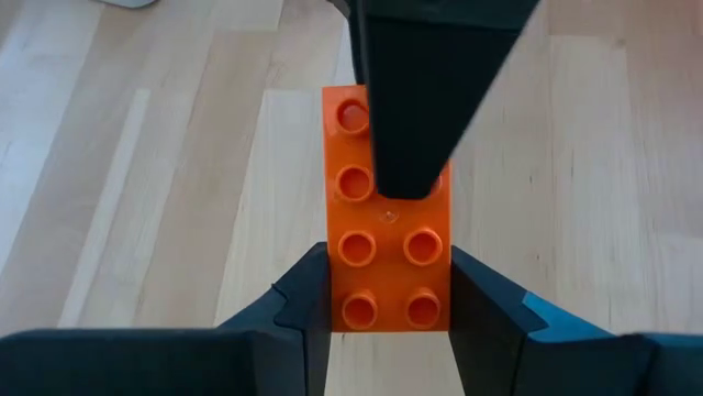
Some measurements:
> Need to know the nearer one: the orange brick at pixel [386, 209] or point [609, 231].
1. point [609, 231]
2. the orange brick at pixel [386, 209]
2
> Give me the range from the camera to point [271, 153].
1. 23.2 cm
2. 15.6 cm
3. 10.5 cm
1
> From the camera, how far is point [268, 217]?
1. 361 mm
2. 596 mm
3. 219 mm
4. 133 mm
3
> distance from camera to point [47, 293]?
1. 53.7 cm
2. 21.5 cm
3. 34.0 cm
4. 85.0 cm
2
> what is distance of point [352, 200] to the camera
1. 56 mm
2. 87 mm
2
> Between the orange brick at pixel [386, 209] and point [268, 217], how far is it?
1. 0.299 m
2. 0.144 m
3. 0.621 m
2
